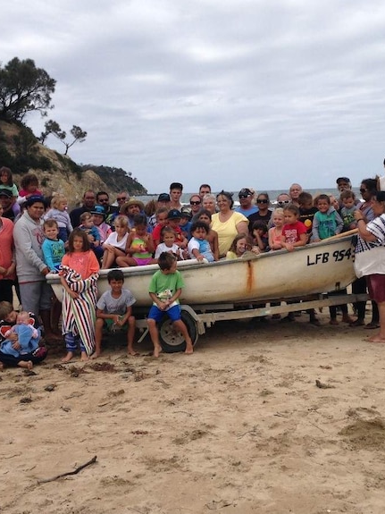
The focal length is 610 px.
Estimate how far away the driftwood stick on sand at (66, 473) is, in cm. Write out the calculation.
Endpoints: (38, 483), (97, 457)
Actual size ≈ 37.6 cm
Size in the image = √((97 - 38)² + (483 - 457)²) = 64 px
Depth = focal length · actual size / size in the image = 610 · 37.6 / 64 = 358.4 cm
